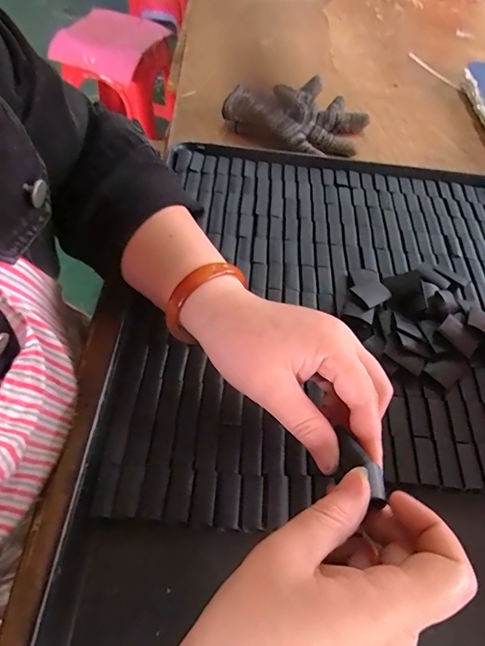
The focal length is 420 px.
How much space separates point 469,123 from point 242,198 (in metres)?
0.421

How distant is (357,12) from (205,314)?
916mm

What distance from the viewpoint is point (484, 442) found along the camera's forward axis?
0.299m

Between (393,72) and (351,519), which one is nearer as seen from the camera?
(351,519)

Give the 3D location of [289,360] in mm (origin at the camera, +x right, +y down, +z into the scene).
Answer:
(26, 21, 230)

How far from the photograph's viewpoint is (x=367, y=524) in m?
0.208

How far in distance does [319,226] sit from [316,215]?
18 mm

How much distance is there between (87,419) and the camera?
1.041ft

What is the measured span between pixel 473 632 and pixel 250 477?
153 millimetres

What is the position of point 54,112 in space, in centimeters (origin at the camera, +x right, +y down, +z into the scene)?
(-13.4, -15.0, 29.7)

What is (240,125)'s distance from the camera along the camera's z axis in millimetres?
526

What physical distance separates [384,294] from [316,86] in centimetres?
35.1

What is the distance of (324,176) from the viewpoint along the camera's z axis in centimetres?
47.6

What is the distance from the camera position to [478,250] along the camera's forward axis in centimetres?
42.5

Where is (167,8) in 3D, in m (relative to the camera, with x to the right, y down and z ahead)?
(-0.419, -1.756, 2.331)

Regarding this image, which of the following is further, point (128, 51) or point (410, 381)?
point (128, 51)

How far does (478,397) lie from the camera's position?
1.049 ft

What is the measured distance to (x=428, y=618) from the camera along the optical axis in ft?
0.513

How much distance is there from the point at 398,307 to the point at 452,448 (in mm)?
121

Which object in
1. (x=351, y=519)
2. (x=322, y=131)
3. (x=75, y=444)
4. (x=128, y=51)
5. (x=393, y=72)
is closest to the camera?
(x=351, y=519)

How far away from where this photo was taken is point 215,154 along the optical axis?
18.74 inches

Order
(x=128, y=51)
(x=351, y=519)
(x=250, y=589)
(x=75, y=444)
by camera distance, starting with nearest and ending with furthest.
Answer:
1. (x=250, y=589)
2. (x=351, y=519)
3. (x=75, y=444)
4. (x=128, y=51)

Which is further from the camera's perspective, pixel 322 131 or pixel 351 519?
pixel 322 131
